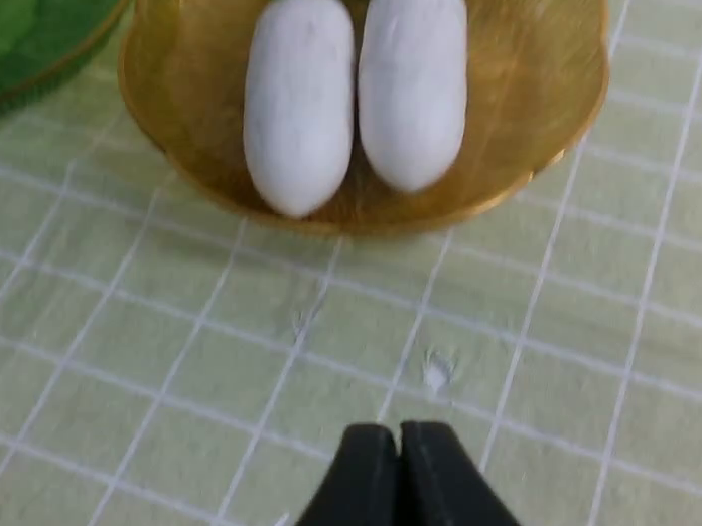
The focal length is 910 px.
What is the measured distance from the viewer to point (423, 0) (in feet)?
1.506

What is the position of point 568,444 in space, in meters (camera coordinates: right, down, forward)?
(0.093, 0.078, 0.391)

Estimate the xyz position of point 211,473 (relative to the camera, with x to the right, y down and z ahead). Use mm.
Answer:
(-59, 90, 391)

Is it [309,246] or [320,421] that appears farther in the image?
[309,246]

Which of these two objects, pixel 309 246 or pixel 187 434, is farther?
pixel 309 246

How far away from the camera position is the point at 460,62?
17.85 inches

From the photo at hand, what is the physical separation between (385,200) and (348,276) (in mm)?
44

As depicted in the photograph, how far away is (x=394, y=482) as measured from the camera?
98 millimetres

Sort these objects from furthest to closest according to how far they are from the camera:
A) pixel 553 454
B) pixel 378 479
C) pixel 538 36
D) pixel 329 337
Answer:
pixel 538 36 → pixel 329 337 → pixel 553 454 → pixel 378 479

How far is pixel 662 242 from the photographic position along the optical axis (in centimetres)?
44.4

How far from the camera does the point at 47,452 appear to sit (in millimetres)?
399

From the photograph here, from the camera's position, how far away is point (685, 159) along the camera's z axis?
470 millimetres

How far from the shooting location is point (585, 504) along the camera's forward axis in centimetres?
37.7

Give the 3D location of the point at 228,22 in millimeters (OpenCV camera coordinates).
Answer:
(-69, -136, 515)

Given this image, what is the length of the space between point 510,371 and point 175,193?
19.0 centimetres

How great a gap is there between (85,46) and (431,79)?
0.593 feet

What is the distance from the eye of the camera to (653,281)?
432mm

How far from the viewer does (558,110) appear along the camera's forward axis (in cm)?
46.5

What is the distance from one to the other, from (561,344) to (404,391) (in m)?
0.076

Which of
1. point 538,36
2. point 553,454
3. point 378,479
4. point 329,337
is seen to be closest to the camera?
point 378,479

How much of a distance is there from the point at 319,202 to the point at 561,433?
0.505 feet

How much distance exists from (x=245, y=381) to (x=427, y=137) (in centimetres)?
14.3
